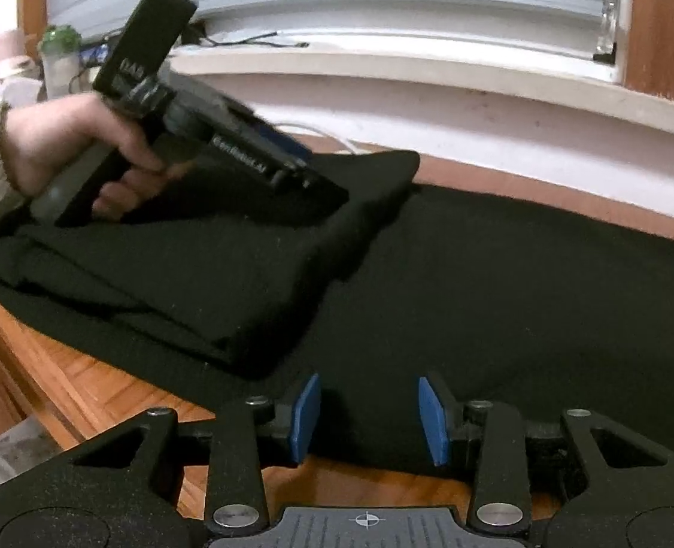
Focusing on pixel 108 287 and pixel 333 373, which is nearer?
pixel 333 373

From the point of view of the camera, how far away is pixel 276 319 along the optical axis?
0.191 m

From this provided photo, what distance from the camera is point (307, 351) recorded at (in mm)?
189

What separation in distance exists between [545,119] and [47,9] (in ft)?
4.453

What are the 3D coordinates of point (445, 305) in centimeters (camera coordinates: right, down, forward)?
(5.3, 1.6, 21.5)

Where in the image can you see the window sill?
(455, 76)

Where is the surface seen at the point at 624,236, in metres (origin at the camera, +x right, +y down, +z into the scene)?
(0.214, -0.029, 0.286)

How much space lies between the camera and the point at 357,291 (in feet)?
0.742

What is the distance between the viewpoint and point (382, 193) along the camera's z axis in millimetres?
308

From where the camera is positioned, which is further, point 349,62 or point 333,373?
point 349,62

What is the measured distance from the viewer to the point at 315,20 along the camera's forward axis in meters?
0.584

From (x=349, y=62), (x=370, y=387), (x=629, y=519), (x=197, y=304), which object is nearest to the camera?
(x=629, y=519)

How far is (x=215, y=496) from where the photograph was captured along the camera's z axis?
0.063m

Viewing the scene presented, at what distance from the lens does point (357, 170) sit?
362mm

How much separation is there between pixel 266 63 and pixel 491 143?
0.293 meters

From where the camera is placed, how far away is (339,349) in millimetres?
189

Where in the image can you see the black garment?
(568, 310)

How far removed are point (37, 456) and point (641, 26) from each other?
67.7cm

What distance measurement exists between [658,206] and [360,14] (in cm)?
45.0
